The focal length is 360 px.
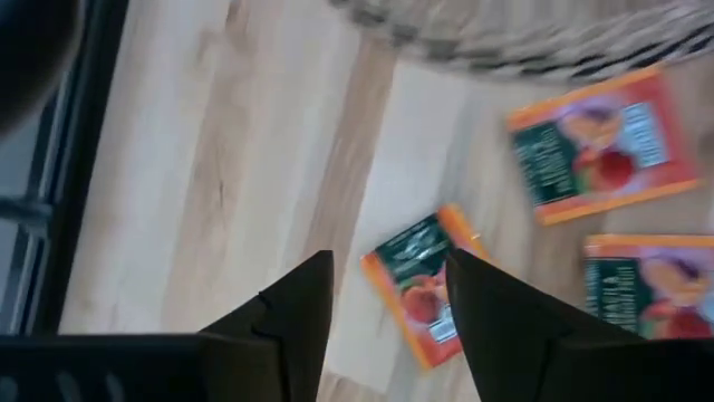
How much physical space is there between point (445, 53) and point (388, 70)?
0.035 m

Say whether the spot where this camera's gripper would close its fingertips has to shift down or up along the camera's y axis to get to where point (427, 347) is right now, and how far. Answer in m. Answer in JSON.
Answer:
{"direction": "down", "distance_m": 0.064}

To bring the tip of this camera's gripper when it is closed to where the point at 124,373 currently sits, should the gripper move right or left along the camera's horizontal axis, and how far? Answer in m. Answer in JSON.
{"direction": "left", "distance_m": 0.033}

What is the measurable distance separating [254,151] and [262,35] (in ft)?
0.262

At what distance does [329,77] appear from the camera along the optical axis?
23.2 cm

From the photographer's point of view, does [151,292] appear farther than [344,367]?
Yes

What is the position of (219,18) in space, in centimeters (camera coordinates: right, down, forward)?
(-10.0, -13.3, 25.6)

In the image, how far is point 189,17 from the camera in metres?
0.263

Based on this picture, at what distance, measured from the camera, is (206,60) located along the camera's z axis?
0.848 feet

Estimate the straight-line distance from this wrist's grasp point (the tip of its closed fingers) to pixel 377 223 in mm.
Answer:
112

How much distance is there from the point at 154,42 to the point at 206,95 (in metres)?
0.066

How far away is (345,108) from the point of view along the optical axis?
22.8 cm

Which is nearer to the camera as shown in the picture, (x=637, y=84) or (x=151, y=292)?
(x=637, y=84)

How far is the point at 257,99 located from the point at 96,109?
0.143 metres

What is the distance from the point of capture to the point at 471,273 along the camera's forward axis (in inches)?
3.40

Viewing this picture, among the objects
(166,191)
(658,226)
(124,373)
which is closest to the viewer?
(124,373)

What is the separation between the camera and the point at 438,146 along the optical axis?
0.696 feet

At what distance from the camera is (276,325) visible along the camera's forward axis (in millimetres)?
63

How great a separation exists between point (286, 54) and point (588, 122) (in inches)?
7.34

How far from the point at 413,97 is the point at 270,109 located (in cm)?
9.6

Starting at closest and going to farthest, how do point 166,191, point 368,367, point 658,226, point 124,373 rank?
1. point 124,373
2. point 658,226
3. point 368,367
4. point 166,191

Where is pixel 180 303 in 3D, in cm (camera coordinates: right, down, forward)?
(-12.9, 7.2, 26.0)

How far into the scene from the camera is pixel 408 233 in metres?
0.213

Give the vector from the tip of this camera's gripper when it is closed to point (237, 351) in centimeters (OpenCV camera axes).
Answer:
(-2.5, -0.2, -6.7)

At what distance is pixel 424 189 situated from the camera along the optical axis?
0.702 ft

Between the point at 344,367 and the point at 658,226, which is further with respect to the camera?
the point at 344,367

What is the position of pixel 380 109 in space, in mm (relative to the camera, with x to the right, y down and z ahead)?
(13, -58, 222)
